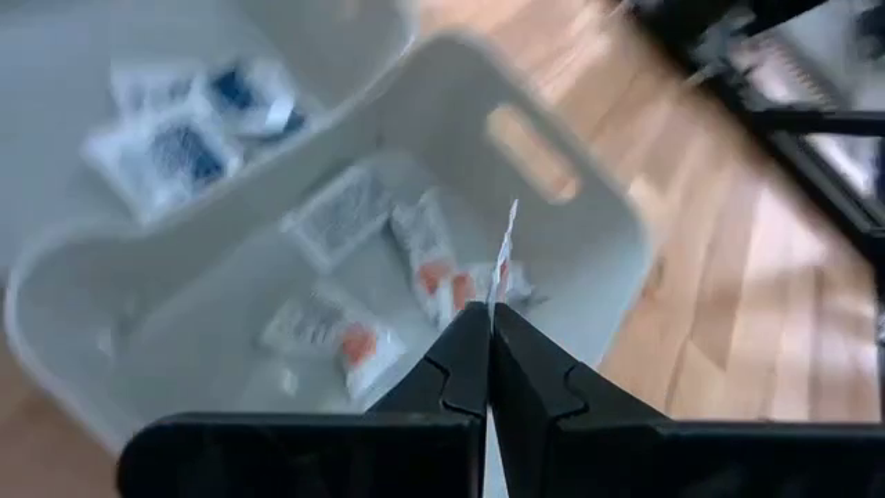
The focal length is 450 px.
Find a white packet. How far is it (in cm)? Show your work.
Position in the image: (329, 227)
Endpoints: (301, 248), (382, 183)
Apparent span = sqrt((382 - 301)^2 + (248 - 183)^2) = 104 px
Real span ≈ 5.3 cm
Depth = focal length * real span / apparent span = 450 * 5.3 / 104 = 22.9 cm
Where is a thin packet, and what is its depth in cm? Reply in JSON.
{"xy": [419, 230], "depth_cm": 23.3}
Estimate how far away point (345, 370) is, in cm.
19.2
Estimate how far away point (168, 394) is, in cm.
16.2
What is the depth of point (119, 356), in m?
0.157
